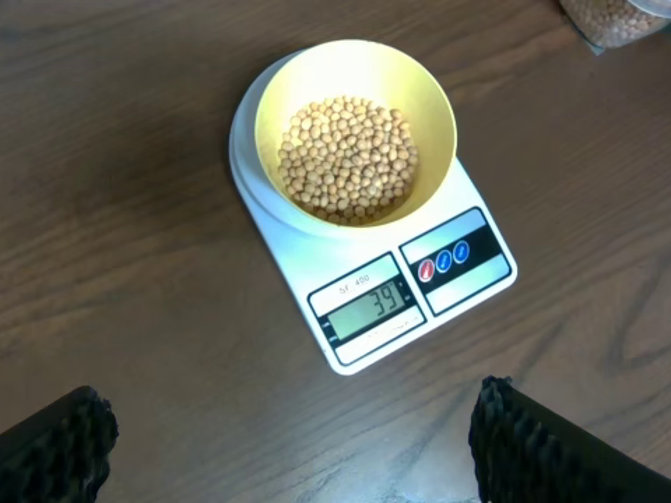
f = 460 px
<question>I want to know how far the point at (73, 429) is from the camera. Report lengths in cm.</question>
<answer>7.7</answer>
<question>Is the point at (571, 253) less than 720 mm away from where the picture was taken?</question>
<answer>Yes</answer>
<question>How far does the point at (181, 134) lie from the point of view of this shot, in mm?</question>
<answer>341</answer>
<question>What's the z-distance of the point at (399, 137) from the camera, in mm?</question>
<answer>309</answer>
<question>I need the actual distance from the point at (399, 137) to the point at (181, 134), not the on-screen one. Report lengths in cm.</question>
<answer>16.5</answer>
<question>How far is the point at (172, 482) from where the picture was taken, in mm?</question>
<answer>292</answer>
